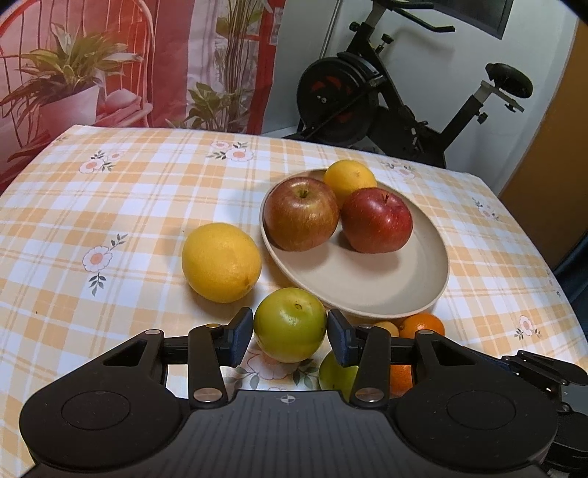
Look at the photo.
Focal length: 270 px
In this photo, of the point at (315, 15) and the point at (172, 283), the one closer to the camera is the point at (172, 283).
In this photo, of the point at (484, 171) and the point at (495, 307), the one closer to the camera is the point at (495, 307).
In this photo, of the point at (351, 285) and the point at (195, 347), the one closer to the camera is the point at (195, 347).
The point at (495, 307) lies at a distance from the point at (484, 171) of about 1219 mm.
